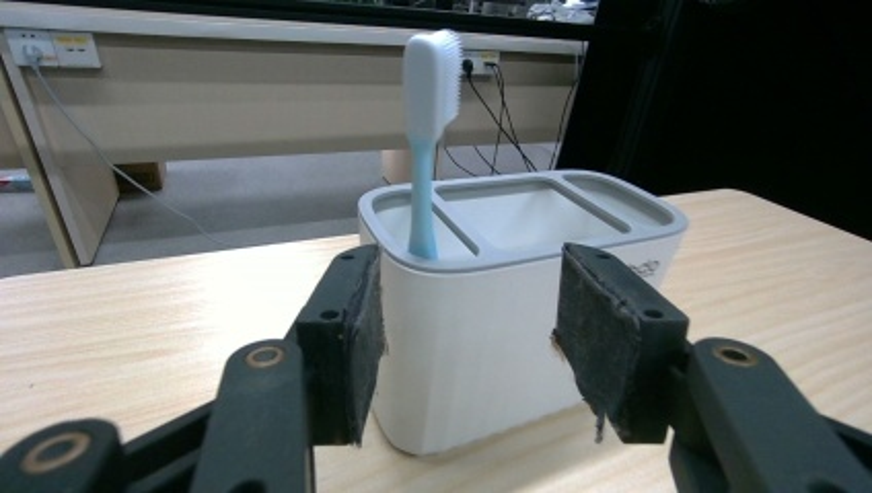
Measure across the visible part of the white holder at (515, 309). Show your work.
Real size: about 12.9 cm
Opposite edges: (519, 173), (540, 417)
Size in the image = sqrt((540 - 519)^2 + (417 - 173)^2) = 245 px
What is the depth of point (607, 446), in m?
0.229
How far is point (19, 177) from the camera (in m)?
1.785
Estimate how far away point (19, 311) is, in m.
0.279
